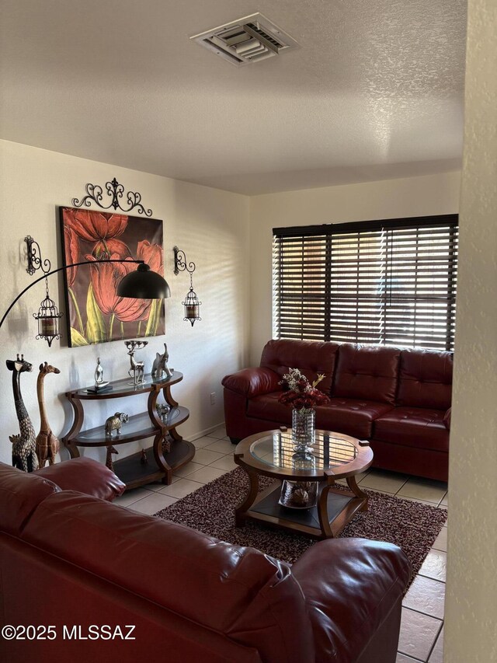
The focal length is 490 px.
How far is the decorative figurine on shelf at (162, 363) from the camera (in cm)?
415.6
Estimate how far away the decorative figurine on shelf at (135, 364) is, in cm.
401.6
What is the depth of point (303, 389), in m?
3.318
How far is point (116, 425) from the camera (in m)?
3.723
